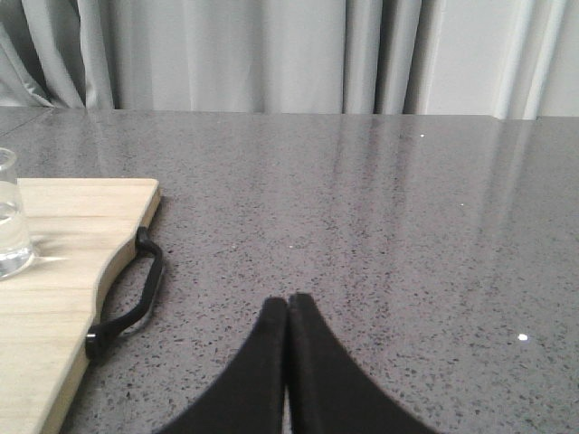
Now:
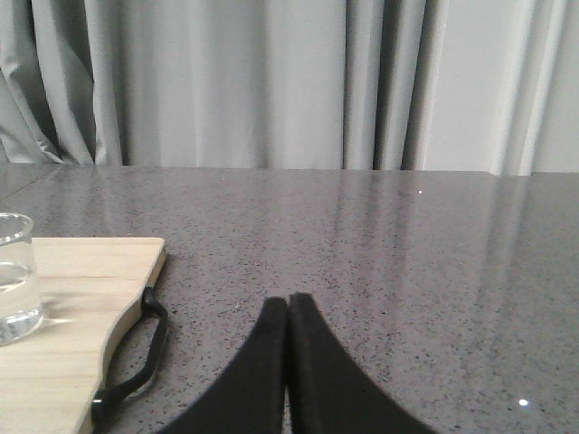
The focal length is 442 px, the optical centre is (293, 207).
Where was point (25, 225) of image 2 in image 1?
[7, 159]
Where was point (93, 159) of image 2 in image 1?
[84, 102]
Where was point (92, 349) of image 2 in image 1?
[85, 286]
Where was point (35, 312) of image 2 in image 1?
[25, 250]
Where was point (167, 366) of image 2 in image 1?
[163, 303]
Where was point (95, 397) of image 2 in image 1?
[89, 332]
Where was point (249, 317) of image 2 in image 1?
[246, 257]
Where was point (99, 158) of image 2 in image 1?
[90, 101]
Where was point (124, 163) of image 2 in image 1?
[116, 106]
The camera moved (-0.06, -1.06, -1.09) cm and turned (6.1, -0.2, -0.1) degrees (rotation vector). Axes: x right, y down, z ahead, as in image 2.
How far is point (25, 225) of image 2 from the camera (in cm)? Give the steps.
In image 1: (7, 159)
Lens distortion: small
Without the rotation = (7, 159) rotated by (-6.1, 0.2, 0.1) degrees = (11, 206)
Disparity in y = 206 - 225 = -19 px
Pixels from centre = 206 - 207 = -1 px
Depth = (focal length · move down - pixels from centre · move ahead) / disparity = (442 · (-1.06) - (-1) · (-1.09)) / (-19) = (-468.52 - 1.09) / (-19) = -469.61 / (-19) = 24.7 cm
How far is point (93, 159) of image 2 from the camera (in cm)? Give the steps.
In image 1: (84, 102)
Lens distortion: small
Without the rotation = (84, 102) rotated by (-6.1, 0.2, 0.1) degrees = (90, 150)
Disparity in y = 150 - 159 = -9 px, too small to triangulate
Estimated depth ≈ 68.3 cm
